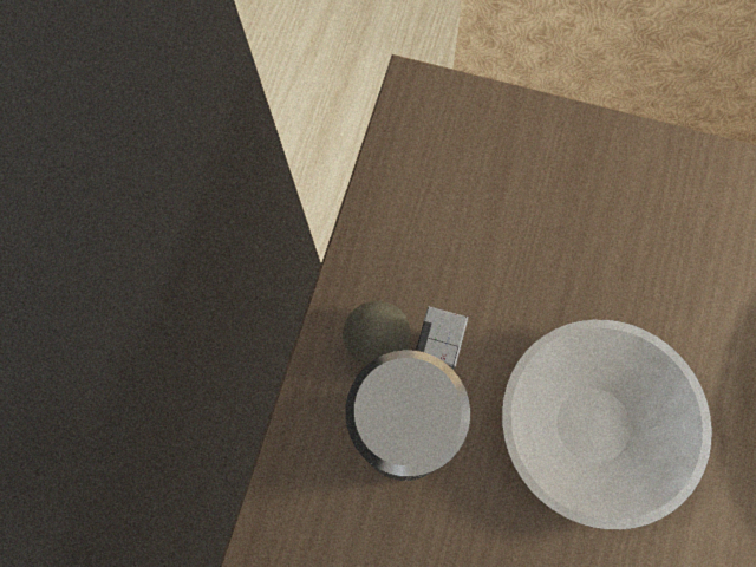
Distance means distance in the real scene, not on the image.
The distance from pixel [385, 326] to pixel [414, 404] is 0.110 meters.
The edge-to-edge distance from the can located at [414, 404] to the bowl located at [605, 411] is 0.028 meters.
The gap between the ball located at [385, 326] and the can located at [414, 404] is 0.012 meters.
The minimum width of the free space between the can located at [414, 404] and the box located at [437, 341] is 0.010 meters.
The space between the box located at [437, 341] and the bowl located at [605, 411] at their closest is 0.032 meters.
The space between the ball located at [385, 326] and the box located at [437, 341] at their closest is 0.006 meters.
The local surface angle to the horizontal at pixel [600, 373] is 38°.
